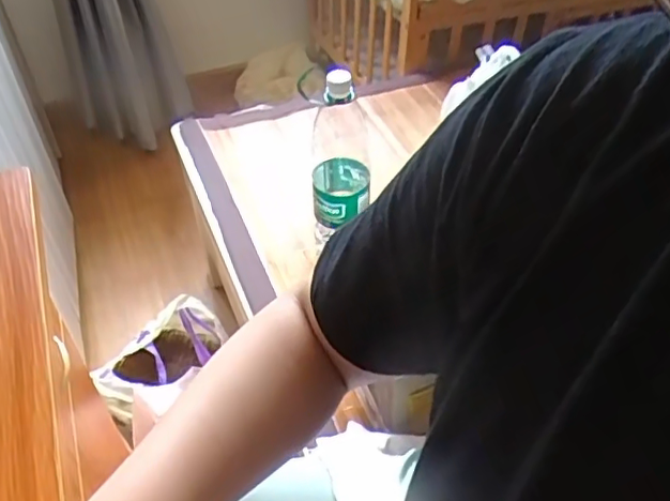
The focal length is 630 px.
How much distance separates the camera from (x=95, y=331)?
56.09 inches

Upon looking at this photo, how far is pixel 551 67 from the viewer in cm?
27.5

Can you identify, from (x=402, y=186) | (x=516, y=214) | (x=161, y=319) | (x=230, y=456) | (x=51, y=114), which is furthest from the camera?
(x=51, y=114)

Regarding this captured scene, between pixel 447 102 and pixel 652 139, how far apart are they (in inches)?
33.09

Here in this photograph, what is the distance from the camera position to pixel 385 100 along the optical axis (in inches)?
52.38

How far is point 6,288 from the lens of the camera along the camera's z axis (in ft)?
1.729

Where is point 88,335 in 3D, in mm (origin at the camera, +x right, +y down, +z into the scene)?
(-555, 192, 1421)

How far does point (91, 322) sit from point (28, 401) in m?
1.045

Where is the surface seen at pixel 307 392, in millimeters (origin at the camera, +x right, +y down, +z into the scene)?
(-20, 103, 457)

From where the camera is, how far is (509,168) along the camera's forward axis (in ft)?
0.893

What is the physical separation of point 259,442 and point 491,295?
216mm

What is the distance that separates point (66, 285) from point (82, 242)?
154 mm

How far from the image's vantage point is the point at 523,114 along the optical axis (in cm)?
27.1

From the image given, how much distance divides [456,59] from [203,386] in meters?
1.159

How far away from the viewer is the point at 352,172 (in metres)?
0.959

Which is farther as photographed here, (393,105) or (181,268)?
(181,268)

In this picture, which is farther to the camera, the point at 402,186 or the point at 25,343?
the point at 25,343

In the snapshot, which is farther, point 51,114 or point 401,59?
point 51,114

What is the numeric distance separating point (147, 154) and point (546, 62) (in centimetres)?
183.8

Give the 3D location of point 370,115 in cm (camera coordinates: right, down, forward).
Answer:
(7.5, -28.2, 131.1)

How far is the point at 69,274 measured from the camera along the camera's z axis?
1.344m

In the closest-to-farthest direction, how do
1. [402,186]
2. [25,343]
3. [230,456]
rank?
[402,186] < [230,456] < [25,343]

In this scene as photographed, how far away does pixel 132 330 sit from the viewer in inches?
57.68
